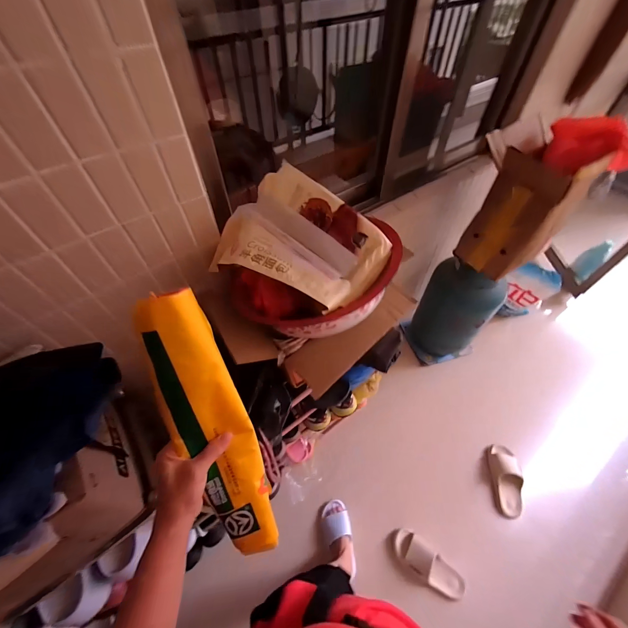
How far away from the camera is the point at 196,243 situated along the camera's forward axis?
582 mm

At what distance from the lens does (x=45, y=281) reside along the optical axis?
1.546ft

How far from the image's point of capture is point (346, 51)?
201.5 centimetres

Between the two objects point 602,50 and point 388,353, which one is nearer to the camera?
point 388,353

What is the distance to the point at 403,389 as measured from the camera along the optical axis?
142.4 centimetres

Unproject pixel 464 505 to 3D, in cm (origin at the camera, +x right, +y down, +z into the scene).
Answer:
(61.1, 78.0, 114.2)

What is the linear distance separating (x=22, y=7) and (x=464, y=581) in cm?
168.5

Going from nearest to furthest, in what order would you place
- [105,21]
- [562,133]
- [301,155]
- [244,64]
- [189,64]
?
[105,21]
[189,64]
[562,133]
[244,64]
[301,155]

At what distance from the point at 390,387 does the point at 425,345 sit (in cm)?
27.6

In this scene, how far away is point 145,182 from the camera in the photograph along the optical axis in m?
0.467

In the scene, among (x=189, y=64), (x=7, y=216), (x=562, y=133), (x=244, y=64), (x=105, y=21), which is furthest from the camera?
(x=244, y=64)

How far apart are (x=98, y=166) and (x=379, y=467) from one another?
137.8cm

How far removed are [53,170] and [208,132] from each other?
269 mm

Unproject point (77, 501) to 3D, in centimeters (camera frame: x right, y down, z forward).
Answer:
(-31.4, 25.1, 38.6)

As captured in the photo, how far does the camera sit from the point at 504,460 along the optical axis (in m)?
1.143

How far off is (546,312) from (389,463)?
1.337 meters

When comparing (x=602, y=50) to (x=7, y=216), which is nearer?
(x=7, y=216)

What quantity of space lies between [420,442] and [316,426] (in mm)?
643

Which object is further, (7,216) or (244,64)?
(244,64)

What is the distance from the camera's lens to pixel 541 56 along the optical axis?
0.876 meters

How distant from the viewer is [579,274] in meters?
1.641

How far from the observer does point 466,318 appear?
1258 mm

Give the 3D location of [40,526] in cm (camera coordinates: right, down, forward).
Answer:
(-33.9, 26.5, 36.1)
